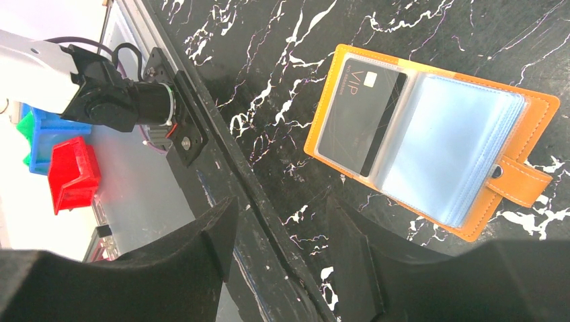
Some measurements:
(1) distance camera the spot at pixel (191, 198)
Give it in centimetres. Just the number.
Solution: 44.8
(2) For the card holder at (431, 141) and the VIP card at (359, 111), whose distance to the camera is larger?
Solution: VIP card
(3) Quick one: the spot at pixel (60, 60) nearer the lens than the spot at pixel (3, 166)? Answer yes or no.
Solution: yes
